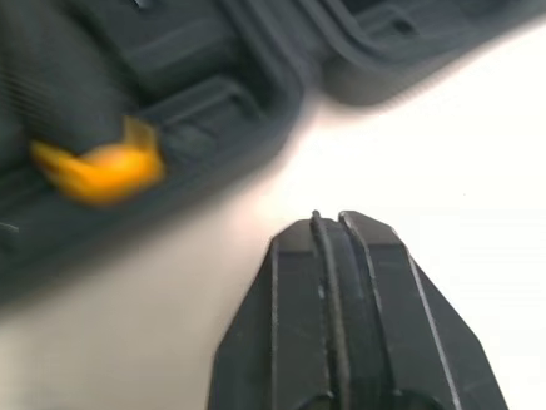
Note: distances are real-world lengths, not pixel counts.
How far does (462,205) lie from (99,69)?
106mm

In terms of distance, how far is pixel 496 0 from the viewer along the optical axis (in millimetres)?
142

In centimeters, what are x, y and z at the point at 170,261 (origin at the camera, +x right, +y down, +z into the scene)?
(-2.7, 1.5, 13.4)

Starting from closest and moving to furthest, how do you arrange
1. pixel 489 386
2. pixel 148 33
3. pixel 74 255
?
pixel 489 386 → pixel 74 255 → pixel 148 33

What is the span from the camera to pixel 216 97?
0.138 meters

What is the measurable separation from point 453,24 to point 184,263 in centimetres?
10.2

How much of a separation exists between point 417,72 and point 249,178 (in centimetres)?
5.7

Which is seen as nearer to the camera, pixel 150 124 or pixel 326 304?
pixel 326 304

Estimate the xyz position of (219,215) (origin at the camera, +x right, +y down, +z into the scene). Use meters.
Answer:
(-0.015, 0.003, 0.139)

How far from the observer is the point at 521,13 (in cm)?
14.2

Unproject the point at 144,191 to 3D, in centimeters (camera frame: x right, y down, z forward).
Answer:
(-3.0, -0.3, 11.8)

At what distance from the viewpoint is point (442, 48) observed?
13.2 cm

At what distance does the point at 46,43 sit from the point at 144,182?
47mm

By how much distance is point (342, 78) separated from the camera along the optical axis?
0.449 ft

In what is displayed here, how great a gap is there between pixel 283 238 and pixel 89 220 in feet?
0.182

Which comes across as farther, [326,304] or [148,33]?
[148,33]

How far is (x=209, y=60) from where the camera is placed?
13.6cm

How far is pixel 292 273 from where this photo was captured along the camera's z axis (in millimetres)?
71

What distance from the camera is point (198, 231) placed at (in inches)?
5.40

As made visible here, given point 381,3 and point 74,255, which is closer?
point 74,255

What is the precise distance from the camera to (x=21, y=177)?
12.8 cm

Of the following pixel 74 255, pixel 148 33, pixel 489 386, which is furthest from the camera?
pixel 148 33
